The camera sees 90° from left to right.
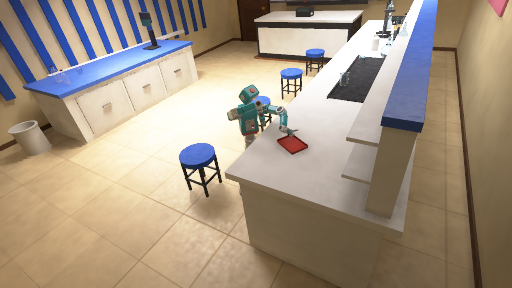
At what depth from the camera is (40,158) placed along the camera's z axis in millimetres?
4007

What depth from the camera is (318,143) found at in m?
2.08

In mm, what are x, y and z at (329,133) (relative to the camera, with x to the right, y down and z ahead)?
(617, -88, 2177)

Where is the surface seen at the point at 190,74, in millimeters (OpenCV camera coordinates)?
(-1476, -1566, 5839)

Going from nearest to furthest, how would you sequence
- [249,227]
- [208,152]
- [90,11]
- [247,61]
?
[249,227] < [208,152] < [90,11] < [247,61]

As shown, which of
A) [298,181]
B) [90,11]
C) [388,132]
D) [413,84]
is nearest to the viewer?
[388,132]

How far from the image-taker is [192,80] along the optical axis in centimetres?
597.0

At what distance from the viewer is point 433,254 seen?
7.251ft

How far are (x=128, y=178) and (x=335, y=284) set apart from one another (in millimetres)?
2759

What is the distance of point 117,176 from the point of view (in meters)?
3.47

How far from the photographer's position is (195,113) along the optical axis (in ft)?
15.62

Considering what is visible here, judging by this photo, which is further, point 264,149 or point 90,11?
point 90,11

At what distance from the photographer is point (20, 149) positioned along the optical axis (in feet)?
14.06

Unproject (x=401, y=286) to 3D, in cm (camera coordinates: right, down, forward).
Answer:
(113.8, 111.4, 202.7)

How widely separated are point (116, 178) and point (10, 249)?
120.2cm

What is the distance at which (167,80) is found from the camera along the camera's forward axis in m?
5.32

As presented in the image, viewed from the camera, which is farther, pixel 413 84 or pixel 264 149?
pixel 264 149

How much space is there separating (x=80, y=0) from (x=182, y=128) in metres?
3.18

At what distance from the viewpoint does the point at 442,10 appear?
5.87 m

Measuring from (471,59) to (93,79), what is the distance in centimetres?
608.9

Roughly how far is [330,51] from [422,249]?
4.82 meters

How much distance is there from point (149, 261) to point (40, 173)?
253.3 cm
